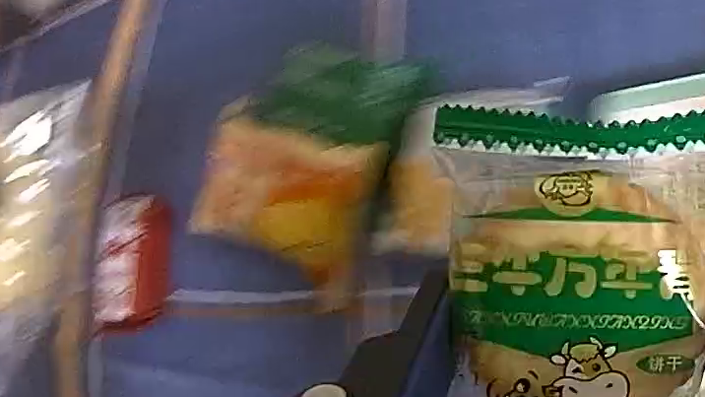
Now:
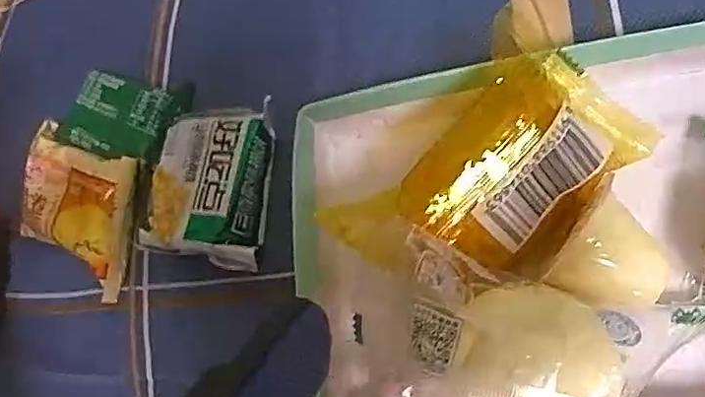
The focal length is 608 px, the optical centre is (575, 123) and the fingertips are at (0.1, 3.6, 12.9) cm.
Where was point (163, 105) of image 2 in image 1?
[402, 86]
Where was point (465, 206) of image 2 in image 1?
out of view
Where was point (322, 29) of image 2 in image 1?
[592, 7]
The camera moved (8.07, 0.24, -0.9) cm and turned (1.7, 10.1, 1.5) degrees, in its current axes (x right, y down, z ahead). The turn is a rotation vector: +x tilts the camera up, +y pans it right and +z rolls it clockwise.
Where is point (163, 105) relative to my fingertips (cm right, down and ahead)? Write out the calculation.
In image 1: (402, 86)
Lens distortion: too large to triangulate
Estimated depth ≈ 23.4 cm
Right of the camera ≈ -19.0 cm
Down from the camera ≈ -0.8 cm
Offset = (right, down, depth) - fingertips = (-19.0, -0.8, 23.4) - (0.1, 3.6, 12.9) = (-19.1, -4.4, 10.5) cm
Would closing now pinch that exact spot? no
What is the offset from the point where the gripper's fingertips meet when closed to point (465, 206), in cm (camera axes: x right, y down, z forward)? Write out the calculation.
In image 1: out of view, so can't triangulate
Estimated depth ≈ 18.0 cm
Right of the camera = (x - centre x) · depth / focal length = (465 - 575) · 18.0 / 608 = -3.3 cm
Down from the camera = (y - centre y) · depth / focal length = (206 - 123) · 18.0 / 608 = 2.5 cm
Offset = (right, down, depth) - fingertips = (-3.3, 2.5, 18.0) - (0.1, 3.6, 12.9) = (-3.4, -1.1, 5.1) cm
Would closing now pinch that exact spot? no
